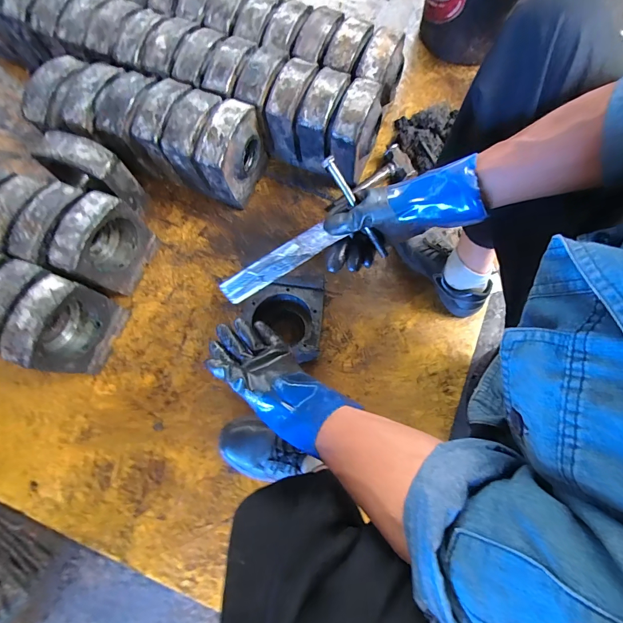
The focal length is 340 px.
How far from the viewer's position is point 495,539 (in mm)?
195

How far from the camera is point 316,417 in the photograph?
0.420m

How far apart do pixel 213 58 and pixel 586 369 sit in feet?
2.910

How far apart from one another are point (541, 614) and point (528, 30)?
0.523 m

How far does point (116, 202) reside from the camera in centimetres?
66.4

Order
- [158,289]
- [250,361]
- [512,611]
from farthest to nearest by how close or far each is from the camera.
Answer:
[158,289] > [250,361] > [512,611]

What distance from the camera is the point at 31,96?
2.438ft

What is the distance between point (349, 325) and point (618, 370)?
0.596 metres

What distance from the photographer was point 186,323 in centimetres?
77.5

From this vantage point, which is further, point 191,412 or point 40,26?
point 40,26

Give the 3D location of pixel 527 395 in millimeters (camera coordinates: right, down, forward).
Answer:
(139, 54, 209)

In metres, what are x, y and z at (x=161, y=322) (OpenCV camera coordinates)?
(-0.338, 0.025, 0.781)

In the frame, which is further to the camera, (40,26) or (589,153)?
(40,26)

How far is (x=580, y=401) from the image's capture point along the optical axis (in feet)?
0.605

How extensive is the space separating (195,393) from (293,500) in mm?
375

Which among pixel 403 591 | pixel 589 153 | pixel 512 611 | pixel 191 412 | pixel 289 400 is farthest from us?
pixel 191 412

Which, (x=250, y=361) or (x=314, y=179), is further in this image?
(x=314, y=179)

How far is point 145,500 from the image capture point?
0.679 m

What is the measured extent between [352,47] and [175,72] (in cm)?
39.8

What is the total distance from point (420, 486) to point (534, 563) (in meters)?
0.077

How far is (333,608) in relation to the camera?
0.781ft

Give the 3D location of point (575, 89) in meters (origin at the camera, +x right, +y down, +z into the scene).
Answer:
(0.297, -0.249, 0.356)

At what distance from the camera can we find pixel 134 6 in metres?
0.811
